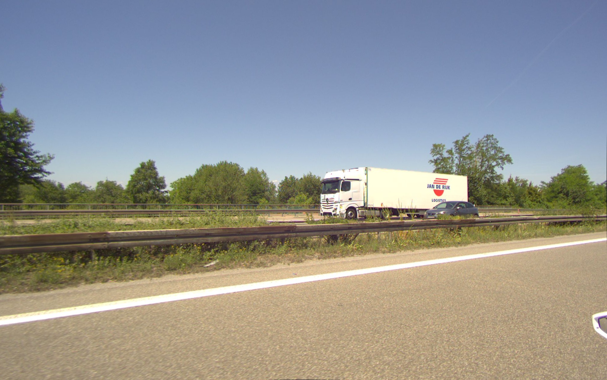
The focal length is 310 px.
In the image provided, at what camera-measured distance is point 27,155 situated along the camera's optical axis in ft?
72.0

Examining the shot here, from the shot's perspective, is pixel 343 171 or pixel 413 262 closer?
pixel 413 262

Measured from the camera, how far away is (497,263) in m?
6.91

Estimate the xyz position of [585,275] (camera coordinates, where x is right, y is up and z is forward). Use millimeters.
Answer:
(5470, -1555, 6101)

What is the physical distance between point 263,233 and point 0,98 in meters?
27.5

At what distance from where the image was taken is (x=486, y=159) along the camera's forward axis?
51.6 m

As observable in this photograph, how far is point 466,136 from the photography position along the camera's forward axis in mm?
56071

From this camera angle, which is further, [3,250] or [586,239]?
[586,239]

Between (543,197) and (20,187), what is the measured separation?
87.0 metres

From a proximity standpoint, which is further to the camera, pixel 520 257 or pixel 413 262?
pixel 520 257

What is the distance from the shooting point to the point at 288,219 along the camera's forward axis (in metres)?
9.41

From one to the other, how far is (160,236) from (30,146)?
24.9 meters

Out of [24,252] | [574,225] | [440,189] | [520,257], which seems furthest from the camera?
[440,189]

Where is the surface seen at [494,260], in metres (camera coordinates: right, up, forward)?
(4.40, -1.53, 7.24)

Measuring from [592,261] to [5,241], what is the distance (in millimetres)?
11934

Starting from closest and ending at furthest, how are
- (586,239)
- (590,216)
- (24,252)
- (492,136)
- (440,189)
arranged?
(24,252), (586,239), (590,216), (440,189), (492,136)

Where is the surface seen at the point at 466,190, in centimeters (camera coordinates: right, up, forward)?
(1633, 20, 3165)

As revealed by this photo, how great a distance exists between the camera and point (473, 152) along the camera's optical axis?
54974 millimetres

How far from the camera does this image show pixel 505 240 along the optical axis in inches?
426

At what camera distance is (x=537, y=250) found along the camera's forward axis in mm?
8797

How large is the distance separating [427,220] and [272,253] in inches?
239

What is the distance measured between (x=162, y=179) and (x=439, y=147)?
64.8 metres

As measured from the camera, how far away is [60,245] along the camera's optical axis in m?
5.30
